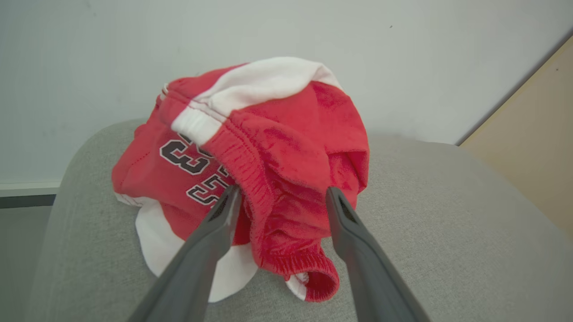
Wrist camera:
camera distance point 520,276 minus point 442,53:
-9.5 inches
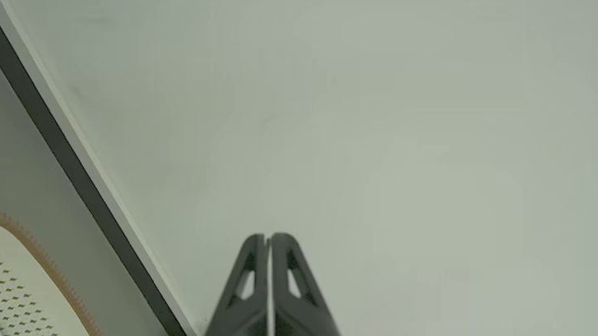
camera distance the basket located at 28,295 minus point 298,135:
-8.0 inches
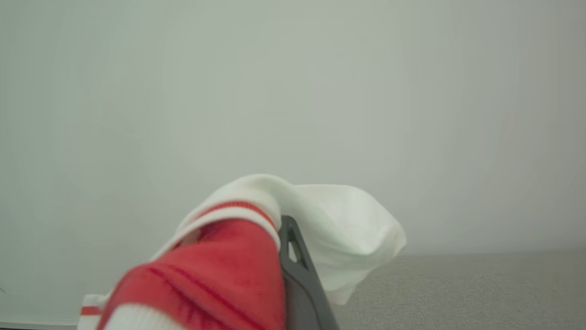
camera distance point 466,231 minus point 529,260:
8.0 inches
